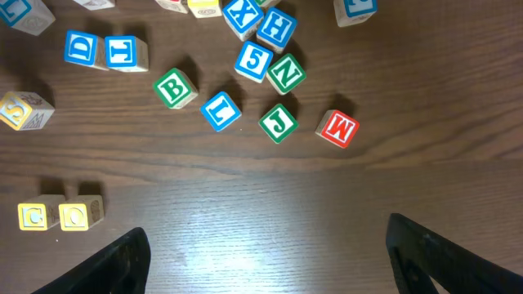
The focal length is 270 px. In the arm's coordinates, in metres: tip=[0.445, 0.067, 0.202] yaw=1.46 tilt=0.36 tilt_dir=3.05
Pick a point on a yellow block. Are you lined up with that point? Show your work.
Yellow block: pixel (15, 109)
Going straight down, the gripper lands at: (260, 163)
Gap right in the image ≈ -0.251 m
Gap up in the image ≈ 0.057 m
Image right, in the arm's axes = (cos(yaw), sin(yaw)) = (cos(1.46), sin(1.46)) = (0.111, 0.994)
Image up, in the arm's axes = (-sin(yaw), cos(yaw)) = (-0.994, 0.111)
Move = gap right * image right + gap up * image up = -0.251 * (0.111, 0.994) + 0.057 * (-0.994, 0.111) = (-0.085, -0.243) m
New position = tip + move = (0.445, 0.067) + (-0.085, -0.243) = (0.360, -0.176) m
Distance to move = sqrt((-0.085)^2 + (-0.243)^2) = 0.257 m
Lined up (within 0.02 m)? 0.257 >= 0.02, so no
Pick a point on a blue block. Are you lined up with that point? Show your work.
Blue block: pixel (221, 110)
Going straight down, the gripper lands at: (260, 163)
Gap right in the image ≈ -0.040 m
Gap up in the image ≈ 0.057 m
Image right, in the arm's axes = (cos(yaw), sin(yaw)) = (cos(1.46), sin(1.46)) = (0.111, 0.994)
Image up, in the arm's axes = (-sin(yaw), cos(yaw)) = (-0.994, 0.111)
Move = gap right * image right + gap up * image up = -0.040 * (0.111, 0.994) + 0.057 * (-0.994, 0.111) = (-0.061, -0.033) m
New position = tip + move = (0.445, 0.067) + (-0.061, -0.033) = (0.384, 0.034) m
Distance to move = sqrt((-0.061)^2 + (-0.033)^2) = 0.069 m
Lined up (within 0.02 m)? 0.069 >= 0.02, so no
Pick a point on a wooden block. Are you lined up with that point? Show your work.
Wooden block: pixel (82, 213)
Going straight down, the gripper lands at: (260, 163)
Gap right in the image ≈ -0.188 m
Gap up in the image ≈ -0.053 m
Image right, in the arm's axes = (cos(yaw), sin(yaw)) = (cos(1.46), sin(1.46)) = (0.111, 0.994)
Image up, in the arm's axes = (-sin(yaw), cos(yaw)) = (-0.994, 0.111)
Move = gap right * image right + gap up * image up = -0.188 * (0.111, 0.994) + (-0.053) * (-0.994, 0.111) = (0.032, -0.193) m
New position = tip + move = (0.445, 0.067) + (0.032, -0.193) = (0.477, -0.126) m
Distance to move = sqrt(0.032^2 + (-0.193)^2) = 0.196 m
Lined up (within 0.02 m)? 0.196 >= 0.02, so no
